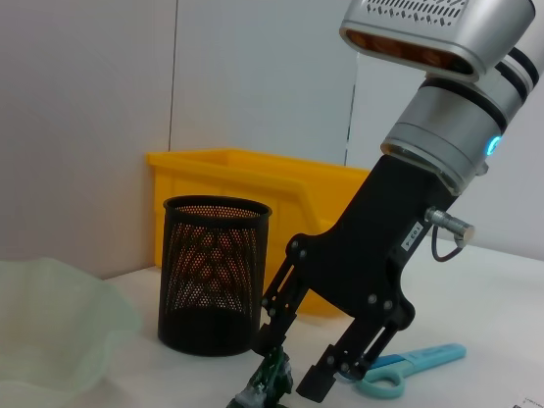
[request] Let me know the depth of the point at x=152, y=2. (in millimeters)
[reply] 567 millimetres
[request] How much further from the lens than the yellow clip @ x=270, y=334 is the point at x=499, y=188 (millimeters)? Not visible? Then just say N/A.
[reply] N/A
